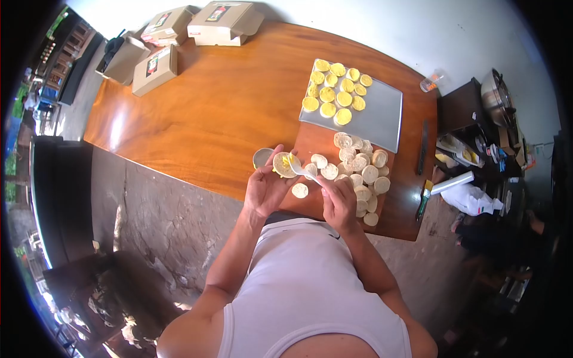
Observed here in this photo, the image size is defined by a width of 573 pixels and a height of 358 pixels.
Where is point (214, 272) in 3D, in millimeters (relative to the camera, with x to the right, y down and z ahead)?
(-166, 219, 363)

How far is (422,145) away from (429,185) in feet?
0.65

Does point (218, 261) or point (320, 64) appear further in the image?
point (320, 64)

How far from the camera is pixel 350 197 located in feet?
1.16

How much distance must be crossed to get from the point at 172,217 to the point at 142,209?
43.6cm

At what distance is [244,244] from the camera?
377 millimetres

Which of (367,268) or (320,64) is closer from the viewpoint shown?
(367,268)

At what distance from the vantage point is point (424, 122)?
0.70 meters

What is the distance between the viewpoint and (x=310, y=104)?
27.34 inches

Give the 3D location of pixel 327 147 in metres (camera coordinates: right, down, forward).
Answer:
(0.159, -0.113, 0.684)

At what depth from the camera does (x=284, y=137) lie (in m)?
0.70

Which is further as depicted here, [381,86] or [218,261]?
[381,86]

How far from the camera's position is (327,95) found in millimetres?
696

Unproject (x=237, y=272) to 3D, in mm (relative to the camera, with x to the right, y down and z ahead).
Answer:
(-110, 216, 366)

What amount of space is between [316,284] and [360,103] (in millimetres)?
709

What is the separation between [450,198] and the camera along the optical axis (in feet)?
4.17

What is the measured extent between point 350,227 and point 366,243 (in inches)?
2.82

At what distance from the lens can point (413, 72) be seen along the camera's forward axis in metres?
0.73

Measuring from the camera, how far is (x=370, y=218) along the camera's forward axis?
2.204 ft

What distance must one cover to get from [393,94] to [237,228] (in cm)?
86.8

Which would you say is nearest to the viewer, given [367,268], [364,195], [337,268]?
[337,268]

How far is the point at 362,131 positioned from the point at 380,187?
0.24 metres

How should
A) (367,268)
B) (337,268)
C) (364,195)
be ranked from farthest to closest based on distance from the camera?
(364,195) → (367,268) → (337,268)
